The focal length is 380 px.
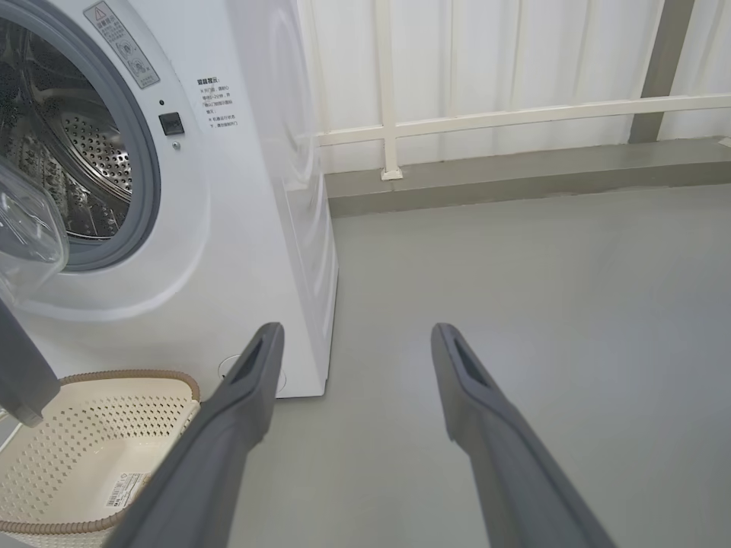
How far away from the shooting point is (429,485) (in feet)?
1.592

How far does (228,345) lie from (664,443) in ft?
1.992

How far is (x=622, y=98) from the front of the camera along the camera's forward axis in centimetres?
111.1

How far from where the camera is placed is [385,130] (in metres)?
1.094

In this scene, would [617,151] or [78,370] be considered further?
[617,151]

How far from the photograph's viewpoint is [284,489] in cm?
49.8

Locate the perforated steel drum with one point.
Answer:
(80, 153)

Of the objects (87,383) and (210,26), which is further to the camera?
(87,383)

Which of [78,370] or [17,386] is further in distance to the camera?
[78,370]

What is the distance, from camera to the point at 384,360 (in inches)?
26.81

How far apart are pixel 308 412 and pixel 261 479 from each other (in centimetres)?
12.1

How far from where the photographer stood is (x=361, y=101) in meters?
1.084

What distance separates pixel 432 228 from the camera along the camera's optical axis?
109.6 centimetres

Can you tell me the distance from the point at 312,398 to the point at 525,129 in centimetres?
106.6

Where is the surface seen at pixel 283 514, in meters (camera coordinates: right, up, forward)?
(-0.105, -0.308, 0.469)

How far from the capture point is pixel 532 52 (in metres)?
1.045

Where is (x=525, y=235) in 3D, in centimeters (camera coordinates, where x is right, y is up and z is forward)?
(42.2, 10.2, 100.6)

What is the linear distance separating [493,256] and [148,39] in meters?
0.821
